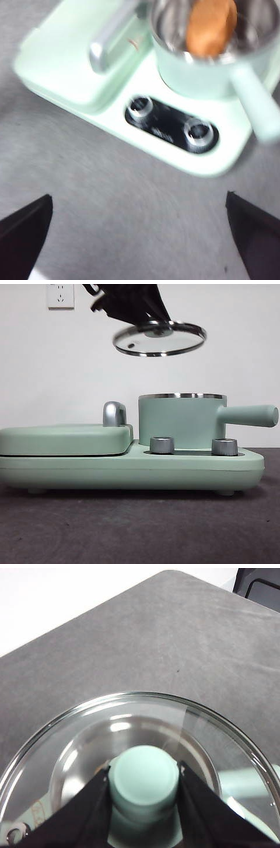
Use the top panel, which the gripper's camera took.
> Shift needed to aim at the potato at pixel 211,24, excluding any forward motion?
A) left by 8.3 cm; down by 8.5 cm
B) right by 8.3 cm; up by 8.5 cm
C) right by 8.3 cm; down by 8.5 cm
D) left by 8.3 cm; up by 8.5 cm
B) right by 8.3 cm; up by 8.5 cm
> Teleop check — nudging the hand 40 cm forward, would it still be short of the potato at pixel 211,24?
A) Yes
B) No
B) No
